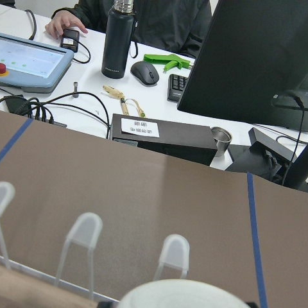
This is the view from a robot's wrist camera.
1. How long is the mouse at (144, 72) physically? Answer in cm. Use a full sentence.
The length of the mouse at (144, 72) is about 10 cm.
2. the depth at the big black monitor at (265, 58)? Answer in cm. Use a full sentence.
The big black monitor at (265, 58) is at a depth of 51 cm.
3. Determine the physical width of the mouse at (144, 72). Answer in cm. Use a full sentence.
The span of the mouse at (144, 72) from edge to edge is 7 cm.
4. Taking depth into account, what's the distance between the mouse at (144, 72) and the big black monitor at (265, 58)? Answer in cm. Use a full sentence.
Measured point to point, the mouse at (144, 72) and the big black monitor at (265, 58) are 45 cm apart.
